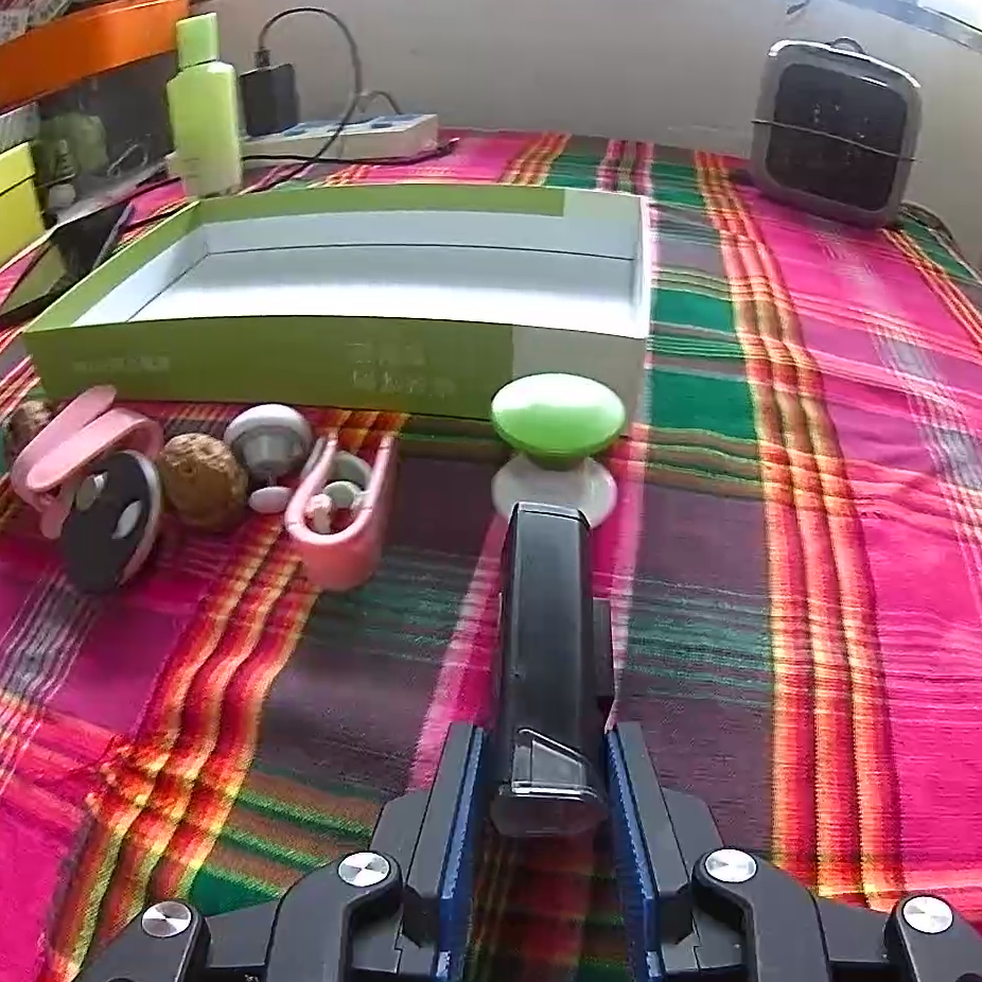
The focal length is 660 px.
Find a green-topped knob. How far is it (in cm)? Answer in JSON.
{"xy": [556, 416], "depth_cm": 15.6}
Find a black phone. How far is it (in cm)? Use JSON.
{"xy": [79, 244], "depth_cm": 32.2}
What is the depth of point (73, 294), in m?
0.211
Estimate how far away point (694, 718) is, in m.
0.139
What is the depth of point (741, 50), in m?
0.466
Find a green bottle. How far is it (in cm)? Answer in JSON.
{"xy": [203, 90], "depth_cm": 32.4}
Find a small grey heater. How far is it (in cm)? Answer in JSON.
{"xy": [839, 115], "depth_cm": 32.9}
